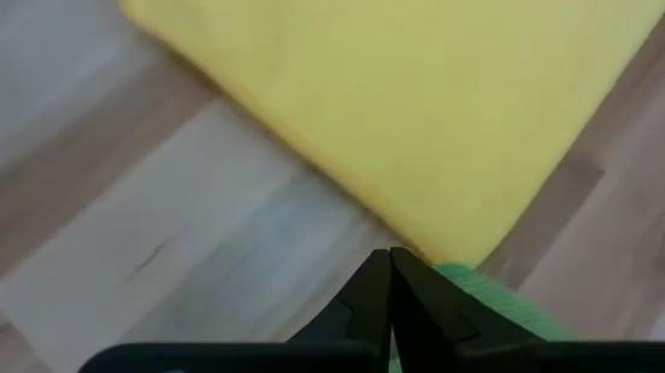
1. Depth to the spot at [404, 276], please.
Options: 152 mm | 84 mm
84 mm
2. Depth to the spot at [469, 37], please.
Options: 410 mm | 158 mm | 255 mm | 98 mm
158 mm
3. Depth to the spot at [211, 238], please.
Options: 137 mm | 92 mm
137 mm
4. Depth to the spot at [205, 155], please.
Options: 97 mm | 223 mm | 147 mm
147 mm
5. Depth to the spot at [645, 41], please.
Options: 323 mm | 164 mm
164 mm
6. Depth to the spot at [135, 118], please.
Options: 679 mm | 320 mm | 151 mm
151 mm
